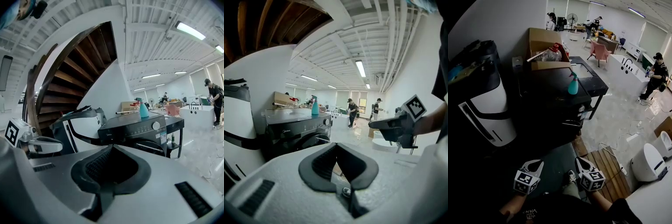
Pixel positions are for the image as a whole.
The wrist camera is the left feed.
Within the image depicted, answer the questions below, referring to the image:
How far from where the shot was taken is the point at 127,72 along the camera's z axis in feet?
9.586

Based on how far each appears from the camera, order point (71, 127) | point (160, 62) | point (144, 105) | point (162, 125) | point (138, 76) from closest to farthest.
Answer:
point (162, 125)
point (144, 105)
point (71, 127)
point (160, 62)
point (138, 76)

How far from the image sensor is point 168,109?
2.569 m

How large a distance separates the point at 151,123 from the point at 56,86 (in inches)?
62.98

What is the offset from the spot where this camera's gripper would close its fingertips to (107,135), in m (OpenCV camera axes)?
(-0.030, 0.144, 0.433)

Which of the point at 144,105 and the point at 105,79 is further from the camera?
the point at 105,79

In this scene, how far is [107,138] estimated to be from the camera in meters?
0.540

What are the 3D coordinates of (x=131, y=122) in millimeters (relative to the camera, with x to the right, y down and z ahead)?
(171, 85, 551)

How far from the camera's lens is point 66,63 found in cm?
82.0

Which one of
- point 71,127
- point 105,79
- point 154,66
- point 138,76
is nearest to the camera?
point 71,127

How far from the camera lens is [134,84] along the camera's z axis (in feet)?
14.434

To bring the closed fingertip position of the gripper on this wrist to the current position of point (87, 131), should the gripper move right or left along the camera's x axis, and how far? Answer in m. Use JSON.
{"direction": "left", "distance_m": 0.289}

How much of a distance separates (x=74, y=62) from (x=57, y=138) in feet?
4.361

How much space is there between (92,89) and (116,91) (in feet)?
2.437

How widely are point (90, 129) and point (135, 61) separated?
2884mm

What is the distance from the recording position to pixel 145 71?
3.040 metres

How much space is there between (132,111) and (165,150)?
0.900m

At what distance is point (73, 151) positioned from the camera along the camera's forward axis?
0.698m

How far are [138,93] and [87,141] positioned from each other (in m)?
5.406

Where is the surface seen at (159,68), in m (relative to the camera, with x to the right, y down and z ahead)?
(2.613, -2.401, 2.753)

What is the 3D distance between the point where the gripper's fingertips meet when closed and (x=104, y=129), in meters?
0.452

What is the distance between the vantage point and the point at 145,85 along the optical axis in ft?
15.218

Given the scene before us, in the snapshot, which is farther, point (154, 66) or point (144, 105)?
point (154, 66)

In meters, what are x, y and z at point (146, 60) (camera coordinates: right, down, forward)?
(1.421, -2.150, 2.157)

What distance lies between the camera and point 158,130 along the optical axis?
1.518 ft

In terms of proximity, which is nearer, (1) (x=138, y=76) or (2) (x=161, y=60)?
(2) (x=161, y=60)

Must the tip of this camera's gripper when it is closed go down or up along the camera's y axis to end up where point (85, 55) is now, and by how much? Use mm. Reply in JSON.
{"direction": "up", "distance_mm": 1171}
